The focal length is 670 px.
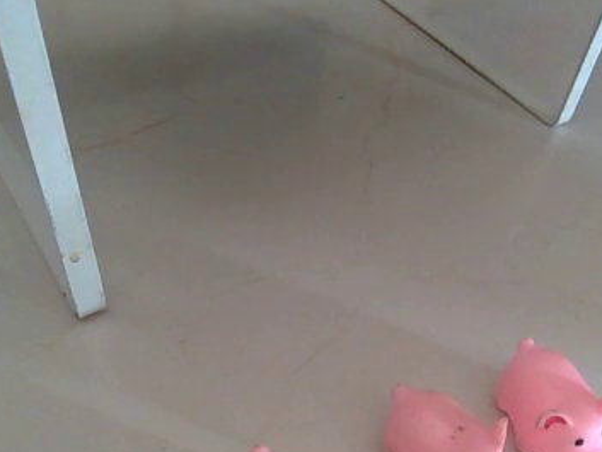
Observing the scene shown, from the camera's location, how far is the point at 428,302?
0.284m

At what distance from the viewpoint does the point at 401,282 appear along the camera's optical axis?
0.292 m

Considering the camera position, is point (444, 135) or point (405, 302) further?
point (444, 135)

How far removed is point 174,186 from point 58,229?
101 millimetres

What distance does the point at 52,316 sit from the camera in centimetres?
26.3

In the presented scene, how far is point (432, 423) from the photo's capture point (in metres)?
0.213

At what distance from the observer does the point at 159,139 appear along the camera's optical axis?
0.350 meters

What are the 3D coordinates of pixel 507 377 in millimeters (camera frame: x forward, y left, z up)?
(242, -76, -56)

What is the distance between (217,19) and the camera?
0.446 metres

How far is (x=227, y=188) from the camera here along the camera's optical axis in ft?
1.073

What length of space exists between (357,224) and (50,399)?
0.506 ft

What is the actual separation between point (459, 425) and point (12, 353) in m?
0.164

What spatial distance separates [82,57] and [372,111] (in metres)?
0.171

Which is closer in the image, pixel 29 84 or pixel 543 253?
pixel 29 84

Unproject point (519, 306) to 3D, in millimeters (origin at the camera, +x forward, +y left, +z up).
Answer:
(287, -95, -35)

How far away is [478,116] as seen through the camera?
15.45 inches

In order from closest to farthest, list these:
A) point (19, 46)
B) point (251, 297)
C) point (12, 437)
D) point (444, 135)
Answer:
point (19, 46) → point (12, 437) → point (251, 297) → point (444, 135)

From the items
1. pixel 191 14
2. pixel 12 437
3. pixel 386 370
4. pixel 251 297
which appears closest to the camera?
pixel 12 437

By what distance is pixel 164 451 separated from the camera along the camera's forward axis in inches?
8.87

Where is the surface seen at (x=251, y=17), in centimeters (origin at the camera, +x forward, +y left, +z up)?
(45.2, 3.2, 13.5)

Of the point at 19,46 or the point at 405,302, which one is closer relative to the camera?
the point at 19,46

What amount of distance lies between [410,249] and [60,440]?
0.550ft

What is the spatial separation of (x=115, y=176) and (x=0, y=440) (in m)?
0.141
